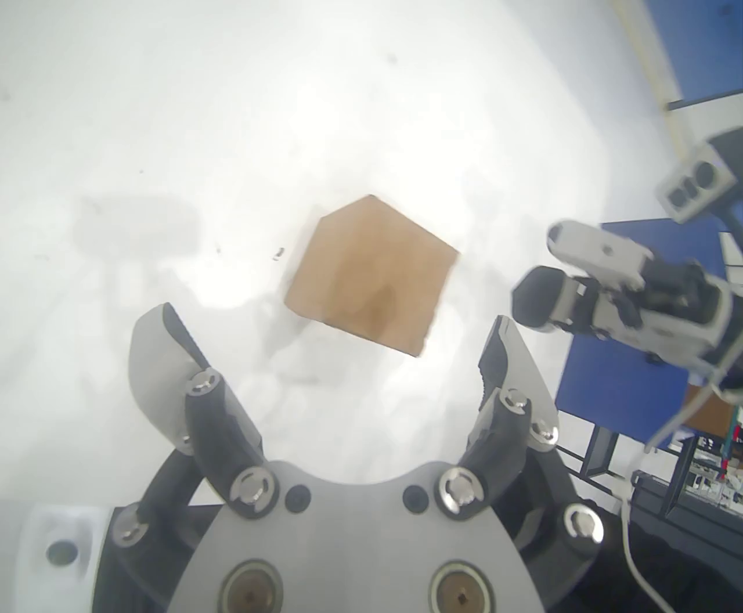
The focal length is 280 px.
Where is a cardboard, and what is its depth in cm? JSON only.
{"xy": [372, 273], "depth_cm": 16.9}
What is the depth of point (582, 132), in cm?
42.7
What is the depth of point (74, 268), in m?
0.160
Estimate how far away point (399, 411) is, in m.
0.302
